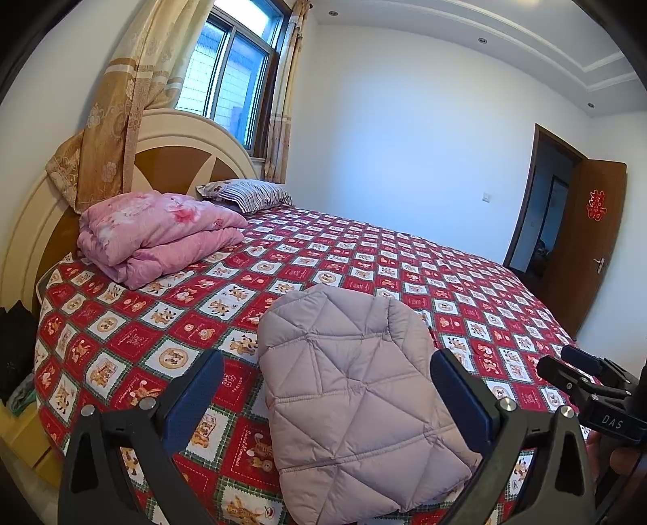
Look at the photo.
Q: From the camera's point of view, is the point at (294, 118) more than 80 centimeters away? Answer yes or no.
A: yes
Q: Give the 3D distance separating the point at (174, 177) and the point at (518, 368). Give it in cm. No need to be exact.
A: As the crow flies, the point at (174, 177) to the point at (518, 368) is 152 centimeters.
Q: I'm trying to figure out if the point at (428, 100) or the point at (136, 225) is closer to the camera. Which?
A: Between the point at (428, 100) and the point at (136, 225), the one closer to the camera is the point at (136, 225).
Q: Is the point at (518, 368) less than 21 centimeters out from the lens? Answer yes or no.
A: no
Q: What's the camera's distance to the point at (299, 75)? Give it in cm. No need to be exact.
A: The range from the camera to the point at (299, 75) is 174 centimeters.
